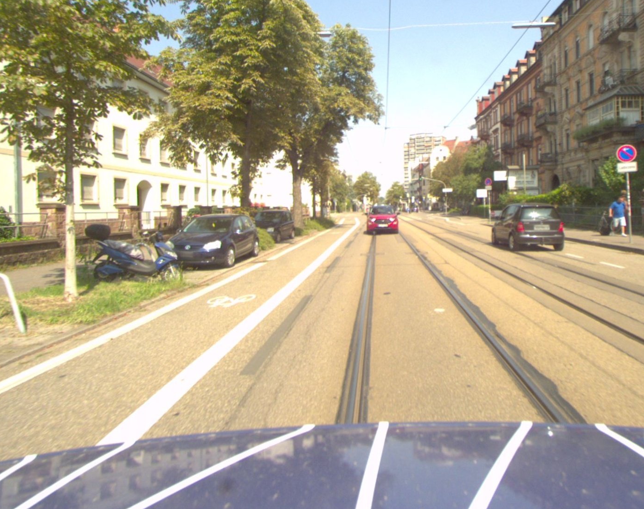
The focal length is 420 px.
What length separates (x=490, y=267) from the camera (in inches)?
385

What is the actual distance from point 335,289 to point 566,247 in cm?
766

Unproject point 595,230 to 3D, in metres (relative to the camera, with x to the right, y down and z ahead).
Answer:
(12.87, -1.05, 18.09)

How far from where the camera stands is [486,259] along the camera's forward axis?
1126 cm

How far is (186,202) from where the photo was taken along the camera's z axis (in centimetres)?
3516

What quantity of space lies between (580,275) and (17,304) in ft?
34.6

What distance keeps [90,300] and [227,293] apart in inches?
93.4

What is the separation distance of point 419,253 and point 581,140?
2832 cm

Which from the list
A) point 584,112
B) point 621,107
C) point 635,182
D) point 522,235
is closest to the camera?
point 522,235

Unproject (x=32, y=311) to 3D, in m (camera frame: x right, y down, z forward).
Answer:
(-4.65, 0.87, 7.89)

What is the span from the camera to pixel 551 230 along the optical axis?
11.4 meters

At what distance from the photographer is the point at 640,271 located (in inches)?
340

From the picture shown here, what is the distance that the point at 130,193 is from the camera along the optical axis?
1096 inches

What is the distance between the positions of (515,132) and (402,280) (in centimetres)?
4726

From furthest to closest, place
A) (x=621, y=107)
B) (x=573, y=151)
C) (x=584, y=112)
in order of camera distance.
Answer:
1. (x=573, y=151)
2. (x=584, y=112)
3. (x=621, y=107)

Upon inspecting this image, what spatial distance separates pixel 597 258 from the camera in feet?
35.0

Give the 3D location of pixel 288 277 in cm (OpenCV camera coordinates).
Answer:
(-73, 54, 1084)

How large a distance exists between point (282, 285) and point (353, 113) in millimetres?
17749

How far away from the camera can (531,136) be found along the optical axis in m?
43.1

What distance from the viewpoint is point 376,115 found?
30315mm

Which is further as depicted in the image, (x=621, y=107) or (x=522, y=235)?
(x=621, y=107)

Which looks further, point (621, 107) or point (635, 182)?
point (621, 107)

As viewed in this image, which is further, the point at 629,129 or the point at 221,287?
the point at 629,129
